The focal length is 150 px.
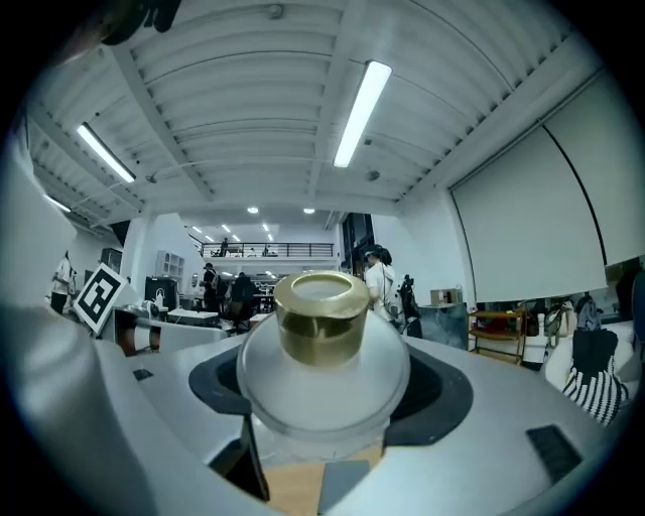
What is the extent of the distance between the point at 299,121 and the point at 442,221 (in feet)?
8.332

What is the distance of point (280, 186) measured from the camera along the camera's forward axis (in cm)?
255.2

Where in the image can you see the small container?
(324, 379)

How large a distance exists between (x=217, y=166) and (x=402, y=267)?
4.001 metres

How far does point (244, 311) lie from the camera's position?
2.510 meters

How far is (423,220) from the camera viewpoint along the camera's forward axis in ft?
8.285

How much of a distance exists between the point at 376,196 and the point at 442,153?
4.870ft

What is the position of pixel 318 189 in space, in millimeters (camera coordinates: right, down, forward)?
(-128, -1284, 2729)

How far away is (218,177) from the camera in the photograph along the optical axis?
6.782 ft

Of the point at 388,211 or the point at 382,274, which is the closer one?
the point at 382,274

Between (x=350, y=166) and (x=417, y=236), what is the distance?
1.838 m

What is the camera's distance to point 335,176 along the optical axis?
2.397 metres

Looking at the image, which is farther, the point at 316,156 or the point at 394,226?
the point at 394,226

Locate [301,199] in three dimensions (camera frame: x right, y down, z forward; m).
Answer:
(-0.444, -1.087, 2.688)

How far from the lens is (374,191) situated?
282.1cm

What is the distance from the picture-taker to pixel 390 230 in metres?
3.623

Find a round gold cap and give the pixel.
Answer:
(324,347)

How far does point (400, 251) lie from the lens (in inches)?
127.97

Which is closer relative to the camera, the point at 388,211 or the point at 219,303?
the point at 219,303
